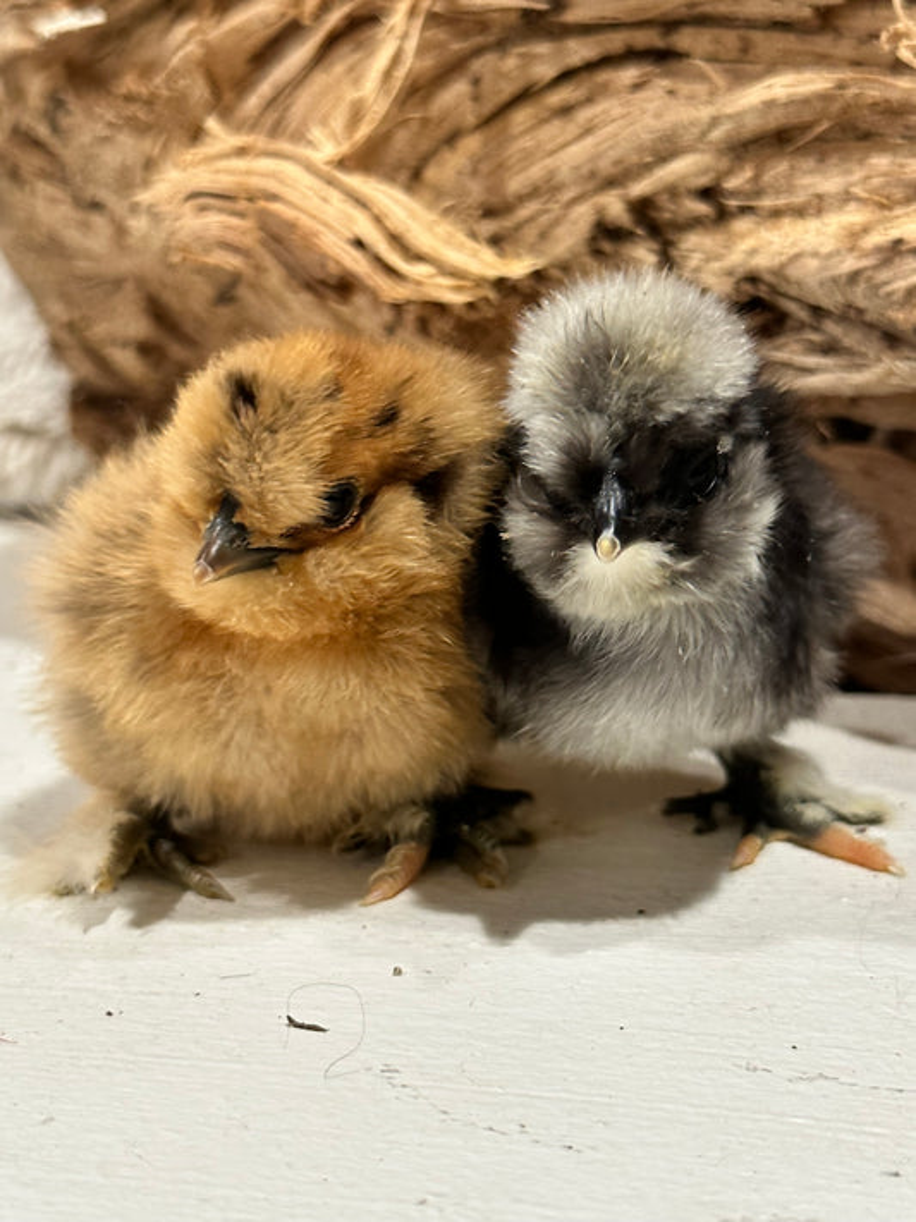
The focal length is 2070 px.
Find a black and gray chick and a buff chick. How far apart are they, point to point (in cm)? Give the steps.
Black and gray chick: pixel (672, 559), depth ≈ 25.9 cm
Buff chick: pixel (270, 616), depth ≈ 26.3 cm
Offset in the image plane ≈ 5.1 cm
Depth offset = 26.3 - 25.9 = 0.4 cm
Distance = √(offset in the image plane² + depth offset²) = √(5.1² + 0.4²) = 5.1 cm
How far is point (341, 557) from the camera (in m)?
0.262
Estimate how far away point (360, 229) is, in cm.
33.1
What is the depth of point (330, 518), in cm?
26.0
